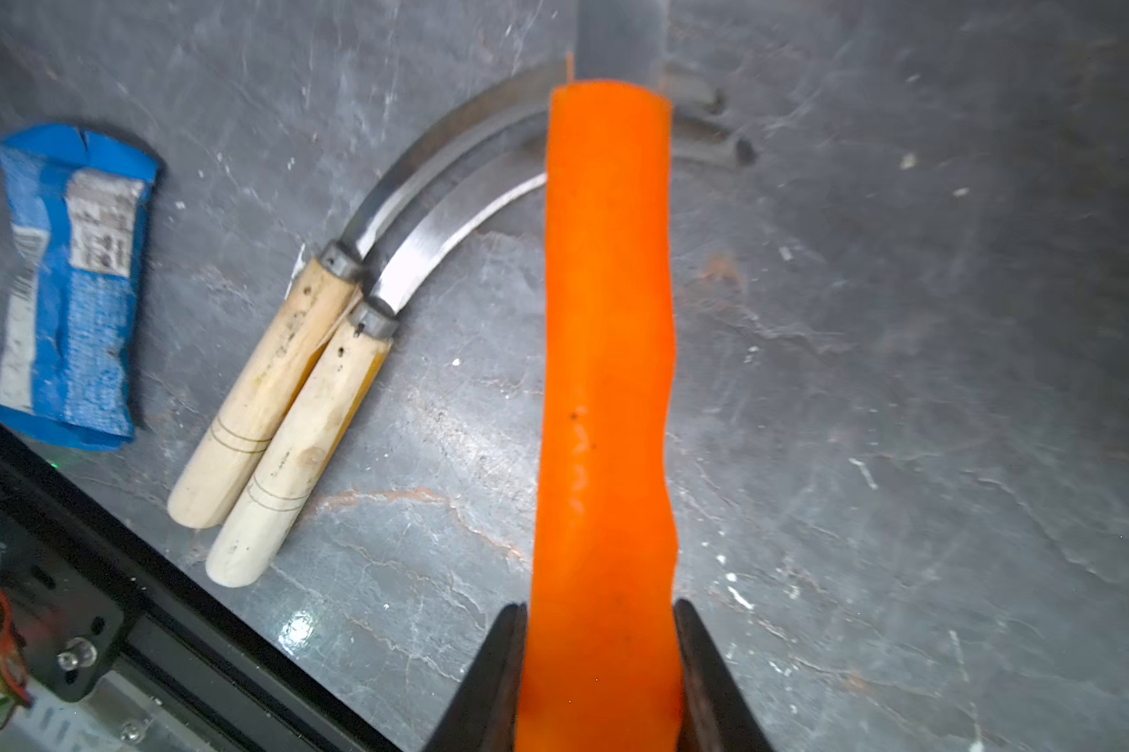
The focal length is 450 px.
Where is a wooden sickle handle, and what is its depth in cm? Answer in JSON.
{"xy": [230, 449], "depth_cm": 18.9}
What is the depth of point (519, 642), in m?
0.083
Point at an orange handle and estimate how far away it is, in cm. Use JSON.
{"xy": [601, 687], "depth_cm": 6.5}
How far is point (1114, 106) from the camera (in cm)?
15.9
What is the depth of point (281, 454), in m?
0.185
